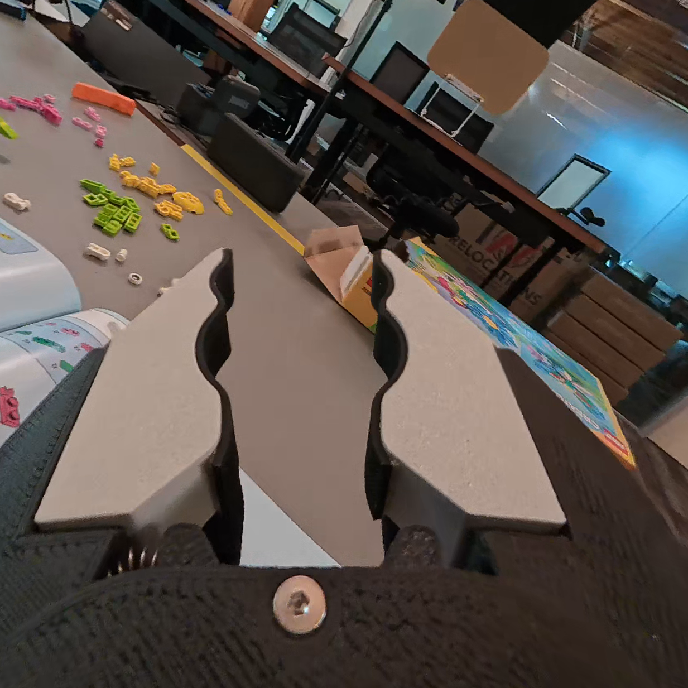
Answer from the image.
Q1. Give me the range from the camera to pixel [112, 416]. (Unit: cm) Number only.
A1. 7.7

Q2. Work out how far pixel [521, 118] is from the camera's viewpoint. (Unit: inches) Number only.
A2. 133.8

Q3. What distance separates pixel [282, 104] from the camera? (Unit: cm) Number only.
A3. 223.5

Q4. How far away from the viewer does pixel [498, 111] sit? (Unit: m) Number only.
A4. 1.516

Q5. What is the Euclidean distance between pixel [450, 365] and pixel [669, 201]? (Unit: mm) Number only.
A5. 3981

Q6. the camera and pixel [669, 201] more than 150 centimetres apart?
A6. yes

